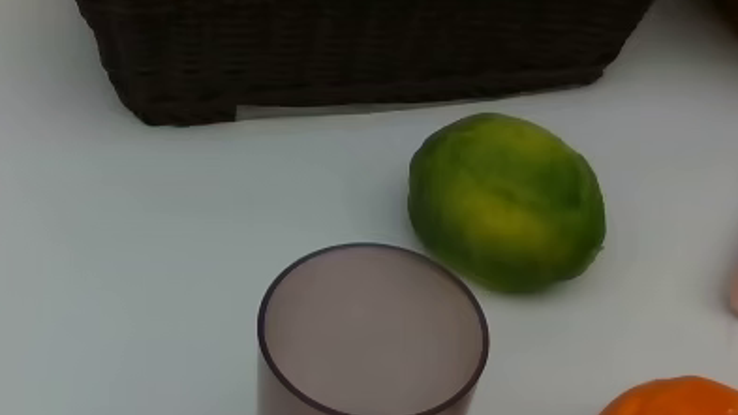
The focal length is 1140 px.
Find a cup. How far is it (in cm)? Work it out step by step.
Position in the image: (370, 393)
Endpoints: (258, 399), (470, 402)
Apparent size = sqrt((470 - 258)^2 + (402 - 399)^2) = 212 px
Actual size ≈ 6.4 cm
Depth = focal length * actual size / apparent size = 1140 * 6.4 / 212 = 34.4 cm
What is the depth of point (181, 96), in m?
0.499
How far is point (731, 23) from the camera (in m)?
0.575
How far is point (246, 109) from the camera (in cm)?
51.4
